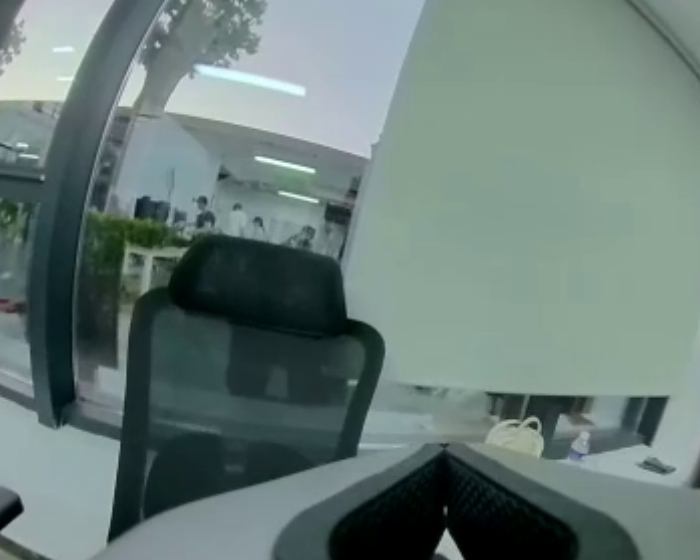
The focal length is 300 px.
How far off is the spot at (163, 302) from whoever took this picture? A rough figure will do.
24 in from the camera.
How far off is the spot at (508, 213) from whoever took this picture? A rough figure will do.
30 in from the camera.
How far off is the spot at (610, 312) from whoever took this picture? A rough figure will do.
32 in from the camera.
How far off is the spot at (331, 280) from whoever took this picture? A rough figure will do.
25 in from the camera.
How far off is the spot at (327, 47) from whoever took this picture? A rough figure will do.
29 in from the camera.
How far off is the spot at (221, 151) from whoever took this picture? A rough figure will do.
31 in from the camera.
